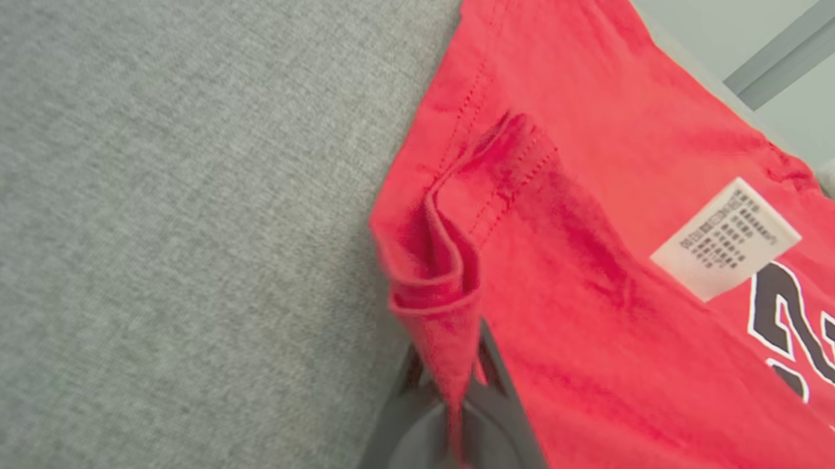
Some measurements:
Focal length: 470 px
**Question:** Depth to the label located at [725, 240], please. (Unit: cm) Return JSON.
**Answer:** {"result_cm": 13.4}

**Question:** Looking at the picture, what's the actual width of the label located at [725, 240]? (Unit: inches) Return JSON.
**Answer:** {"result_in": 1.3}

